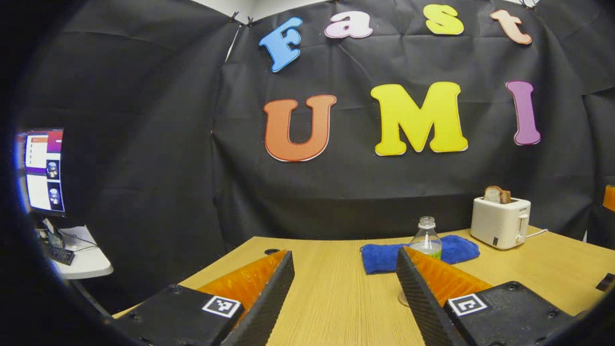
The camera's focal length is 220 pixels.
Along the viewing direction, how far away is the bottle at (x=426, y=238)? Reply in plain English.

The bottle at (x=426, y=238) sits 10.5 inches from the camera.

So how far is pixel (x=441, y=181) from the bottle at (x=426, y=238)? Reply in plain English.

The 3D distance between pixel (x=441, y=181) and the bottle at (x=426, y=238) comes to 16.3 inches.

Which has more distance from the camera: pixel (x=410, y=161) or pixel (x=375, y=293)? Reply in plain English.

Measured from the camera, the farther of pixel (x=375, y=293) and pixel (x=410, y=161) is pixel (x=410, y=161).

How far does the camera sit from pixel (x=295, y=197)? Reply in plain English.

The distance from the camera to pixel (x=295, y=197) is 29.5 inches.

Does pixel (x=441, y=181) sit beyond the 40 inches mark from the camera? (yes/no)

no

